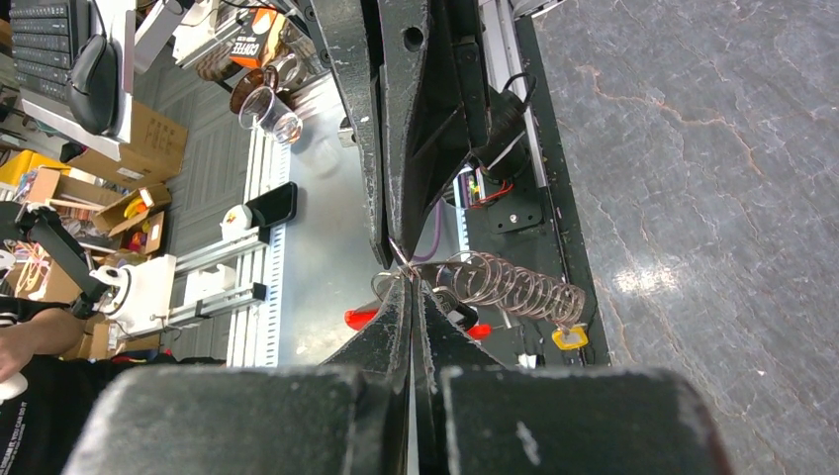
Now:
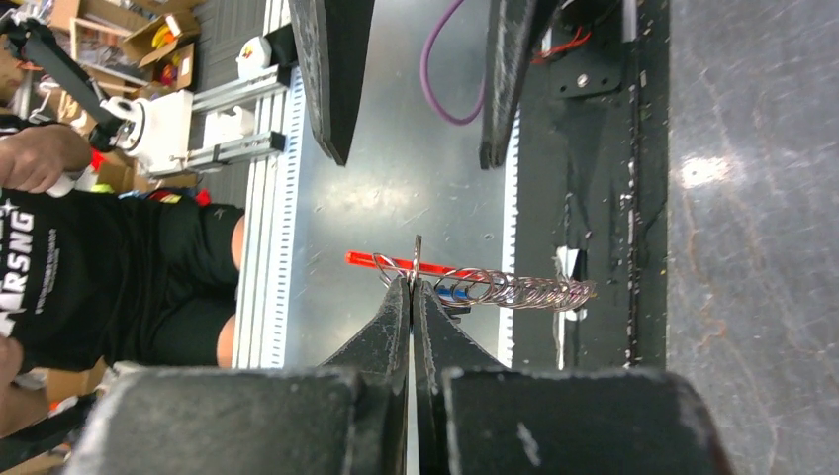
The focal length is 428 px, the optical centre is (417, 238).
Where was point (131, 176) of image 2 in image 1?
[88, 345]
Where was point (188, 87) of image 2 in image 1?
[159, 251]
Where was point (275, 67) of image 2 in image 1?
[256, 228]
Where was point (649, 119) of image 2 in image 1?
[570, 242]
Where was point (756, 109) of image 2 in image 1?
[642, 227]
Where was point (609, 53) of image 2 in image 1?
[530, 197]
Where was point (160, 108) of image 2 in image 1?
[145, 272]
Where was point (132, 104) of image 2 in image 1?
[118, 271]
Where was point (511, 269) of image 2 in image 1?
hidden
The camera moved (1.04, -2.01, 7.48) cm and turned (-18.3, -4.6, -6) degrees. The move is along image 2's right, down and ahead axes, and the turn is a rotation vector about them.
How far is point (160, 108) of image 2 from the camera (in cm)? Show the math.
Same point in image 1: (145, 272)
Lens distortion: small
Without the rotation = (145, 272) rotated by (18.3, 4.6, 6) degrees = (188, 108)
Parallax in x = 188 - 160 = 28 px
Pixels from centre = 188 - 417 = -229 px
Depth = (focal length · move right - pixels from centre · move ahead) / parallax = (428 · 1.04 - (-229) · 7.48) / 28 = (445.12 - (-1712.92)) / 28 = 2158.04 / 28 = 77.1 cm
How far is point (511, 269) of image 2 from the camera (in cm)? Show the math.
Same point in image 1: hidden, so can't triangulate
Depth ≈ 45.7 cm
